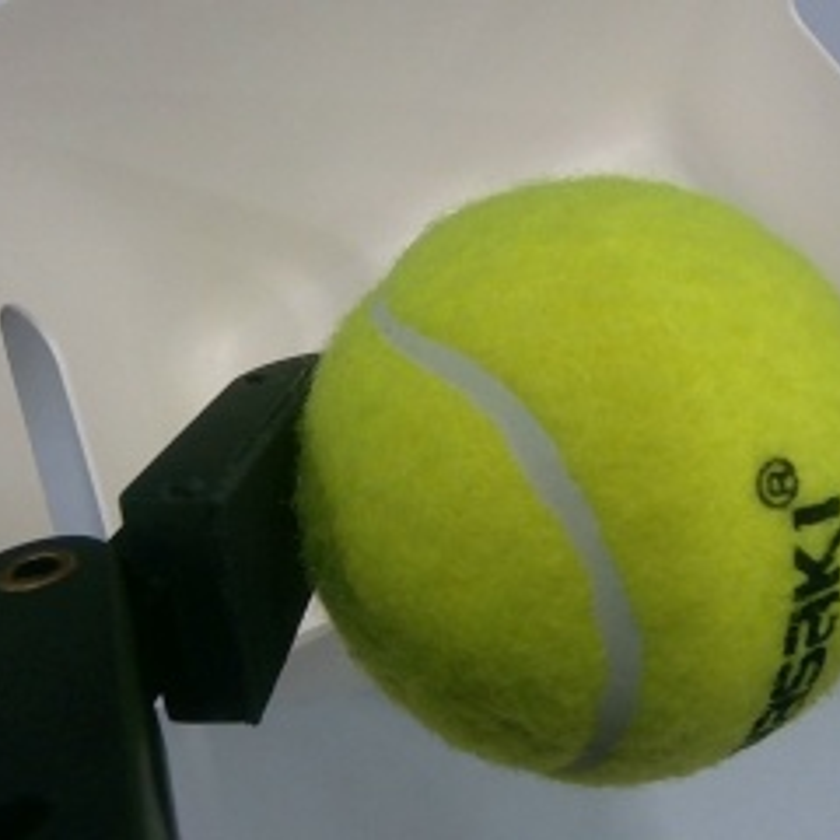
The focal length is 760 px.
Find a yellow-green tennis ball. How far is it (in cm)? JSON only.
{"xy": [607, 488], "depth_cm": 6.6}
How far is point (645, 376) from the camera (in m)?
0.068
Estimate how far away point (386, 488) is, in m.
0.073
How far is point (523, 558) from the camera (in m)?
0.068
